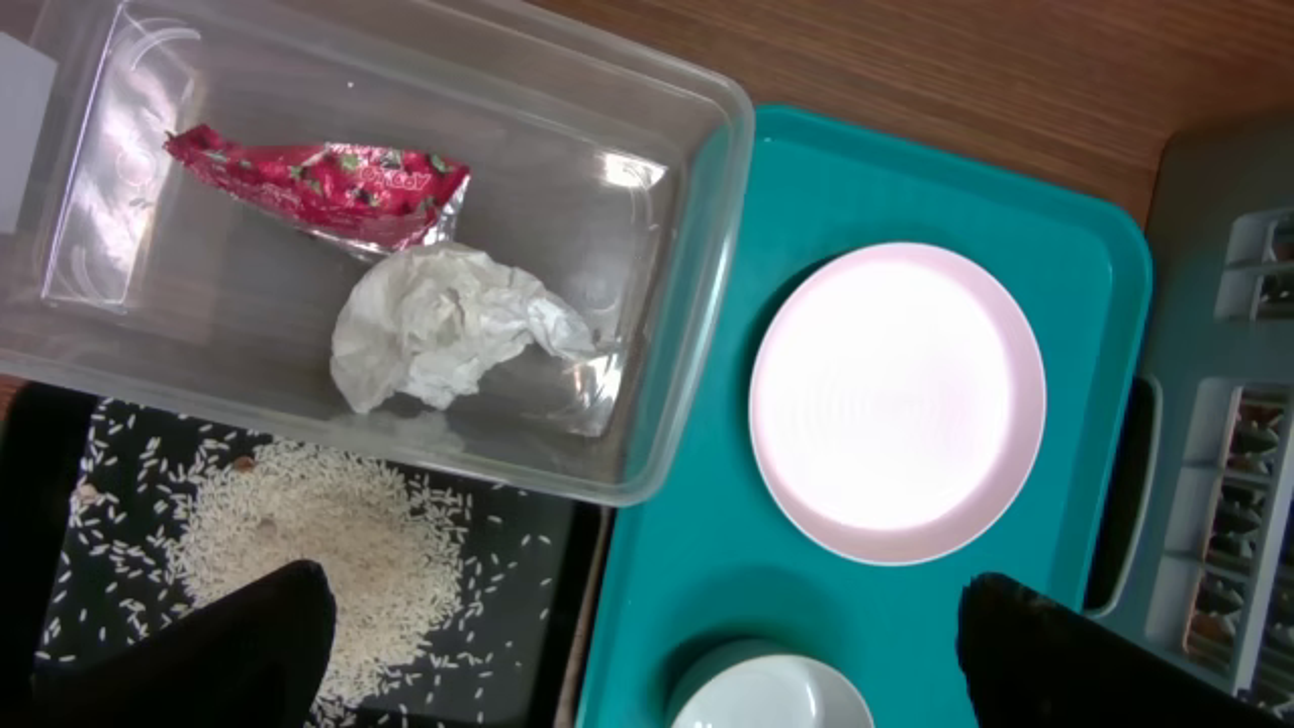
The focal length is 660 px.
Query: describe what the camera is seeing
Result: A clear plastic bin with a wrapper and crumpled paper in it sits by a black tray of spilled rice, a teal tray with a pink plate and a cup or bowl, and a grey plastic crate.
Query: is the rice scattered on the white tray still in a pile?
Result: The rice is mostly in a pile, but the tray it's on is black, not white.
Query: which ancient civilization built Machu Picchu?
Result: The Inca
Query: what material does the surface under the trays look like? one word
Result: Wood
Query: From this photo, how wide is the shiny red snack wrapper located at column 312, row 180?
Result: Looks like 1.6 inches.
